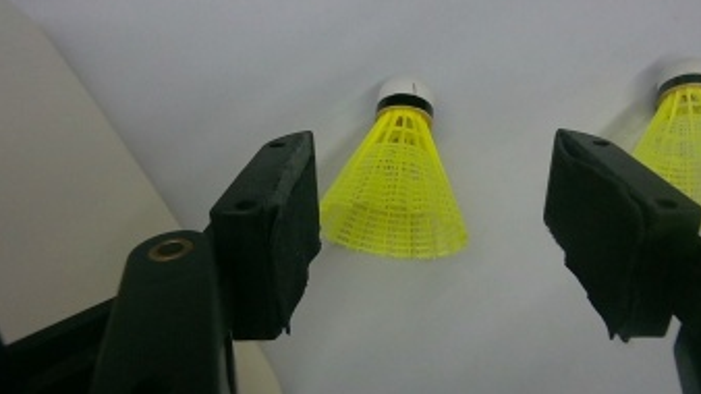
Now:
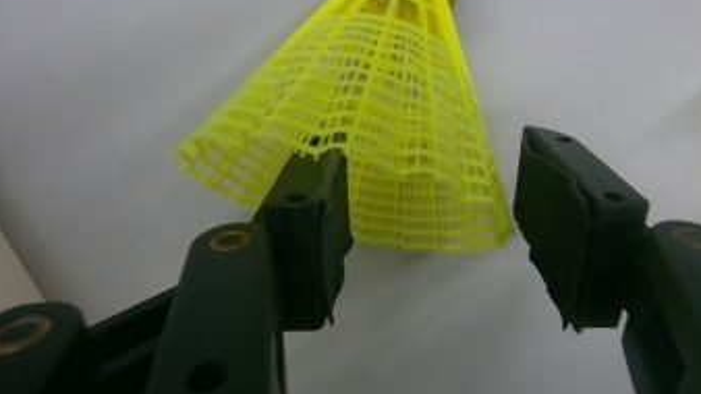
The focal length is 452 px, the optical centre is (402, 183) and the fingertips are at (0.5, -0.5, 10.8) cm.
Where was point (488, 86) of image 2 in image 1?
[453, 168]
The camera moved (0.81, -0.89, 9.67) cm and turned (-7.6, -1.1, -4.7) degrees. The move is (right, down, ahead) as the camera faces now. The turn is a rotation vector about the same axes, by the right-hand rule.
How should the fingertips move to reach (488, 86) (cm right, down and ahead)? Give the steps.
In image 1: (453, 168)
Lens distortion: small, but the point shifts too little to triangulate reliably
Depth ≈ 12.5 cm
Right of the camera = (x - centre x) · depth / focal length = (488 - 402) · 12.5 / 452 = 2.4 cm
Down from the camera = (y - centre y) · depth / focal length = (86 - 183) · 12.5 / 452 = -2.7 cm
From the fingertips = (right, down, depth) - fingertips = (2.4, -2.7, 12.5) - (0.5, -0.5, 10.8) = (1.9, -2.2, 1.7) cm
If I closed now, would that point be between the fingertips? no
